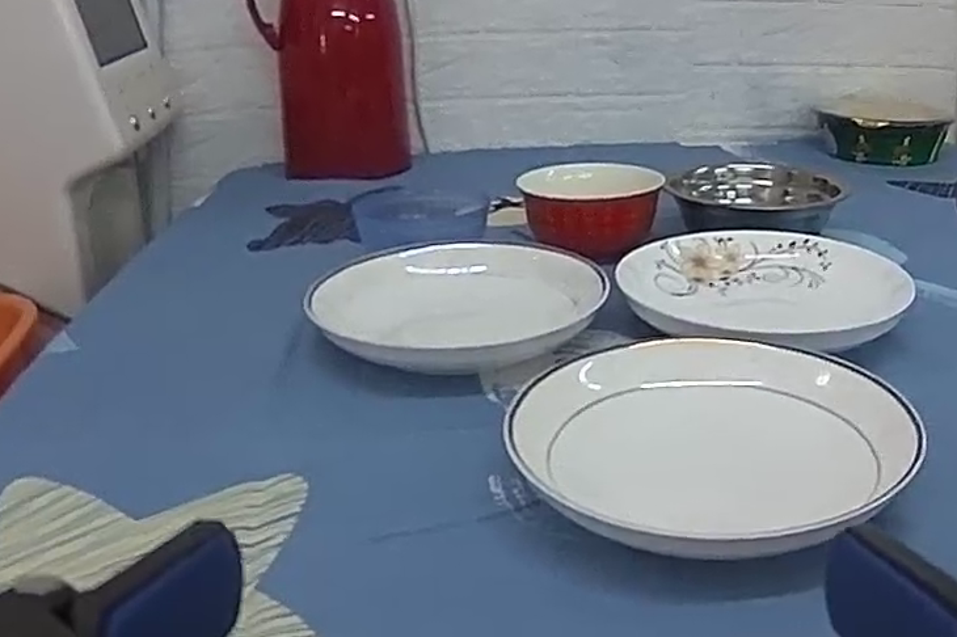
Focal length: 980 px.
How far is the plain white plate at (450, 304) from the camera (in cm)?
56.4
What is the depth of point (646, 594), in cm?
34.1
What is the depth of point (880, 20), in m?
1.097
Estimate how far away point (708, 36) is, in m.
1.089
